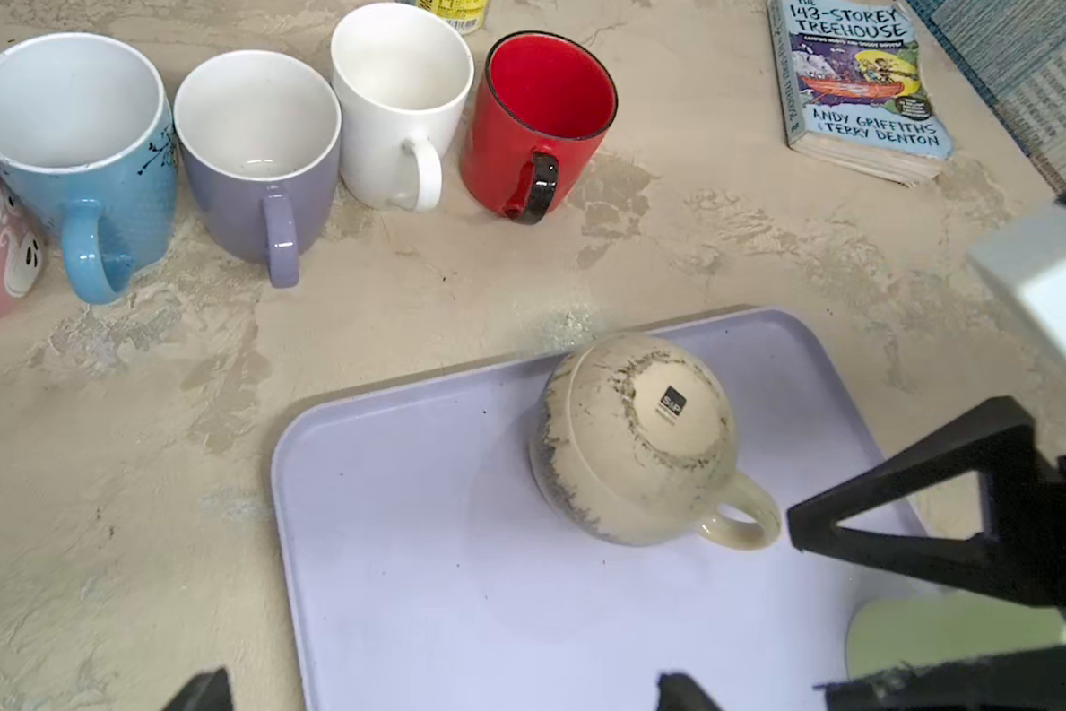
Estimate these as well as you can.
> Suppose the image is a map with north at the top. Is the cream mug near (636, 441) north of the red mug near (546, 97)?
no
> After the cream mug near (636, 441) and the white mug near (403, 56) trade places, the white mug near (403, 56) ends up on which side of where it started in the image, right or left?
right
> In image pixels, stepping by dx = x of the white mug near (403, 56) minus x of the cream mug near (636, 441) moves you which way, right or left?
left
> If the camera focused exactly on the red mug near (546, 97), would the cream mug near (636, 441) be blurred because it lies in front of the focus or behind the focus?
in front of the focus
